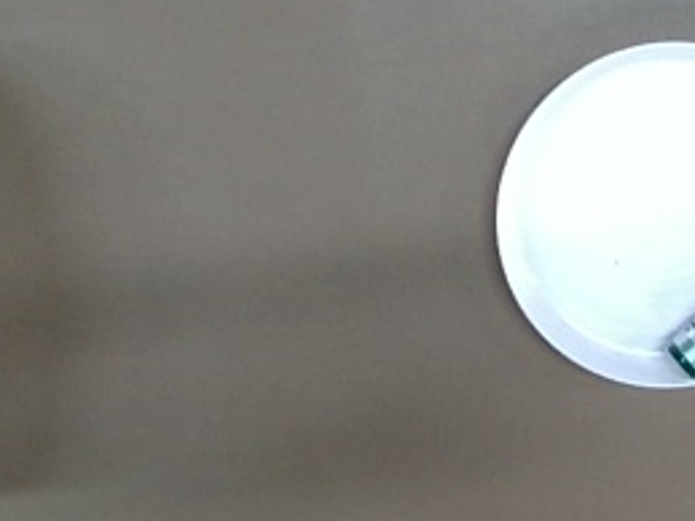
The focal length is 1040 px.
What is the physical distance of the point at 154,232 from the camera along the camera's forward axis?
60.4 centimetres

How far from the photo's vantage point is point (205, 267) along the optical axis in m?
0.602

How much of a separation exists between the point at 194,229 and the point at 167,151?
4.5cm

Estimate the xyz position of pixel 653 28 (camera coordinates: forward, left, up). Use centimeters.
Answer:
(53.9, -16.2, 12.3)

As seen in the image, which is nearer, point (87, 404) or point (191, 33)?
point (191, 33)

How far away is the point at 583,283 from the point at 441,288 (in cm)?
7.9

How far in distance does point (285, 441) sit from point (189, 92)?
0.203 meters

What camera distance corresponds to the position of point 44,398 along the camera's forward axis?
632 millimetres

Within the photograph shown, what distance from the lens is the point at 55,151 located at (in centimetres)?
60.6

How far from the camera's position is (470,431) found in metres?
0.591

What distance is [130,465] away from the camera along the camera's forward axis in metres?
0.629

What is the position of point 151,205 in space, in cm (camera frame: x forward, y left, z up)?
(60.2, 10.6, 3.0)

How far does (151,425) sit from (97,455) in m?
0.038

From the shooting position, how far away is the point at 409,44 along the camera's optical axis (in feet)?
1.849

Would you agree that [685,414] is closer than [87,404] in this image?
Yes

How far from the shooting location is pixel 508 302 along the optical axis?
1.888 ft

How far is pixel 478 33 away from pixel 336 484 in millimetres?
268

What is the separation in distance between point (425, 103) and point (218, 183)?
0.123m

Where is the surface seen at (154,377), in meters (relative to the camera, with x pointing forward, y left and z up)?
(0.618, 0.109, -0.068)

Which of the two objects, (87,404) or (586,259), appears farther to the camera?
(87,404)

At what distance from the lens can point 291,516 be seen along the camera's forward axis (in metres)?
0.617
